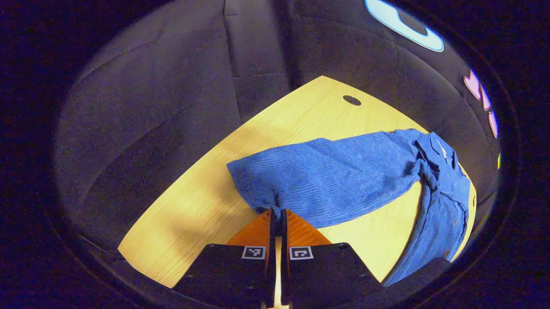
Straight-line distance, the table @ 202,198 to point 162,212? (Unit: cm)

6.7 centimeters

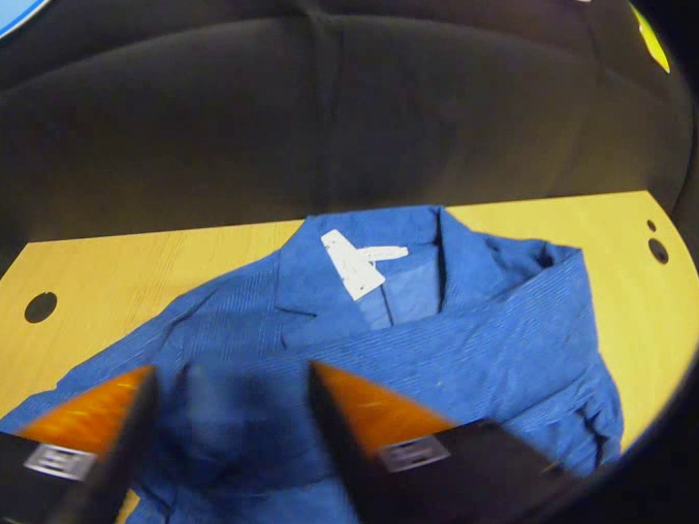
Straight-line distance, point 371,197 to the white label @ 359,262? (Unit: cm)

9.6 centimeters

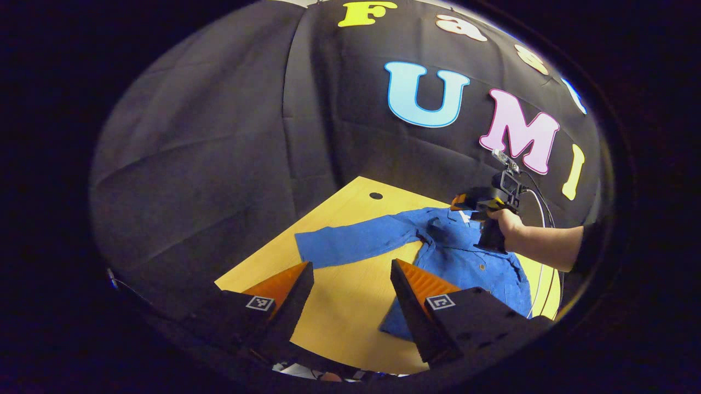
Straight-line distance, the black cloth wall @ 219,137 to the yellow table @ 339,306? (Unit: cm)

77.5 centimeters

